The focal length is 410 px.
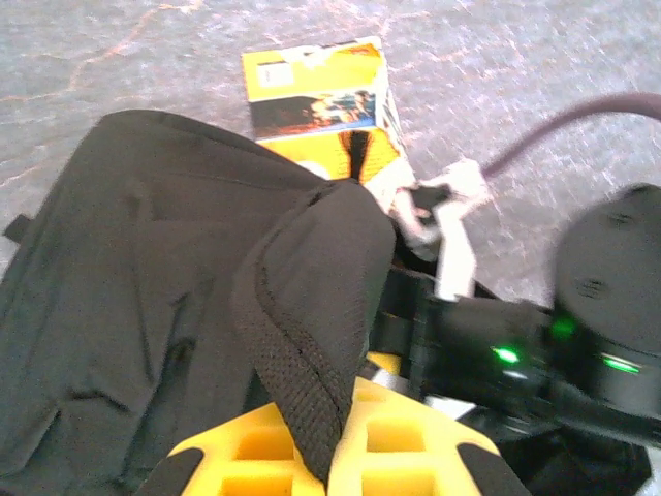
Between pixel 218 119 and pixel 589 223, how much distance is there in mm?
396

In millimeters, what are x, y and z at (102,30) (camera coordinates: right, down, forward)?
(-260, -255, 469)

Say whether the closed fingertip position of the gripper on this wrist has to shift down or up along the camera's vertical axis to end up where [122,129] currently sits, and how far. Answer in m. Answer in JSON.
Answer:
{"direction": "up", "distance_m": 0.145}

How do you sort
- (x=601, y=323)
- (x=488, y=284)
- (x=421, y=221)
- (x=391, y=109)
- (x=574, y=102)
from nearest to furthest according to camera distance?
(x=601, y=323)
(x=421, y=221)
(x=488, y=284)
(x=391, y=109)
(x=574, y=102)

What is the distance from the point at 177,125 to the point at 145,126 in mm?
29

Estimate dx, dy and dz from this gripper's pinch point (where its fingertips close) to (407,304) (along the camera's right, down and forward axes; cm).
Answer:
(3.9, -0.8, 10.4)

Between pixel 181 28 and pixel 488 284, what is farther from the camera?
pixel 181 28

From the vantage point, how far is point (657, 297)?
0.117 meters

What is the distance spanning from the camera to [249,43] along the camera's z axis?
1.576 feet

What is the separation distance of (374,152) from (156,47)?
283mm

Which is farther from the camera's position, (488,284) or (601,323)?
(488,284)

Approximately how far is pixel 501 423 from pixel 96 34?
0.555 m

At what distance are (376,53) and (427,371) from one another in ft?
1.314

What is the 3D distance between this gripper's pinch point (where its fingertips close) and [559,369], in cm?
10.8

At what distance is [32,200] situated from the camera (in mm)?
403

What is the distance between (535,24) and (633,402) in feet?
1.828

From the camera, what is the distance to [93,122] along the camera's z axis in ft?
1.421

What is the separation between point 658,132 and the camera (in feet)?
1.624

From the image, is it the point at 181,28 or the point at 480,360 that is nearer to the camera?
the point at 480,360

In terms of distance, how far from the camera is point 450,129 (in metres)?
0.470

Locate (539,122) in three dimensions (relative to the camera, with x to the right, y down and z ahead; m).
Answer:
(0.257, -0.152, 0.484)

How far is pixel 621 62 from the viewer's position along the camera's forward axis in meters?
0.523

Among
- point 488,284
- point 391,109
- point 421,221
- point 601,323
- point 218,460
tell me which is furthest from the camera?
point 391,109

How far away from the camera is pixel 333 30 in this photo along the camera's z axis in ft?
1.631

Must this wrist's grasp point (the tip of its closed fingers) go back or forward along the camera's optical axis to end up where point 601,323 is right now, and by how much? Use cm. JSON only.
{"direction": "forward", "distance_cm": 2.6}

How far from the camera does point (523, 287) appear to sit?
420 millimetres

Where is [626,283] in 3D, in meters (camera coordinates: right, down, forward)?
(0.092, 0.011, 0.122)
